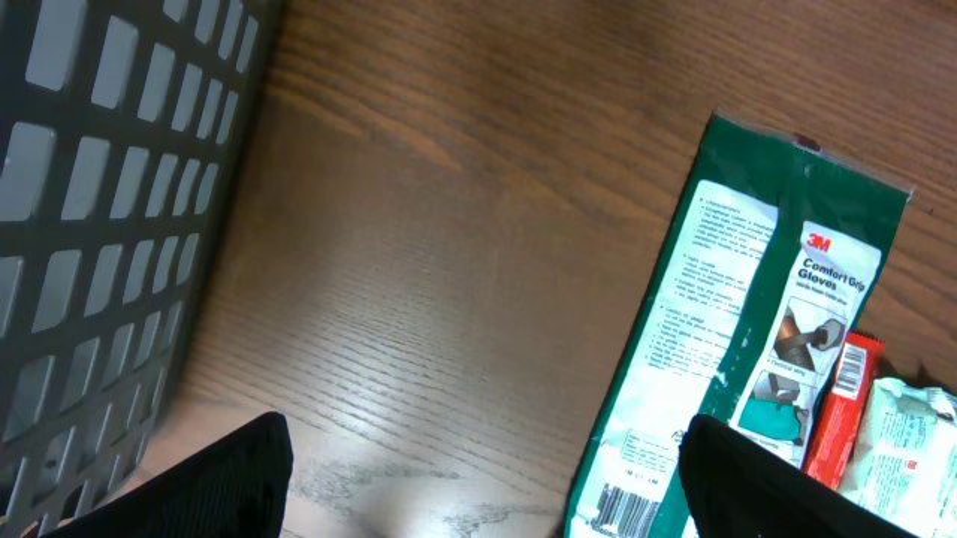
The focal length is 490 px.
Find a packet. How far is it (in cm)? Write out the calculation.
Pixel: (772, 256)
Edge pixels: (635, 319), (820, 389)
Size in the image = sqrt((820 - 635)**2 + (389 - 319)**2) = 198 px
True size ~ 12.1 cm
Depth = focal length * true size / size in the image = 490 * 12.1 / 198 = 29.9 cm
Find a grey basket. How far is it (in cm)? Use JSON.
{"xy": [130, 73], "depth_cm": 15.2}
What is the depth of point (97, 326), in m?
0.18
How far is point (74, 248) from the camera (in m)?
0.15
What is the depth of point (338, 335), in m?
0.30
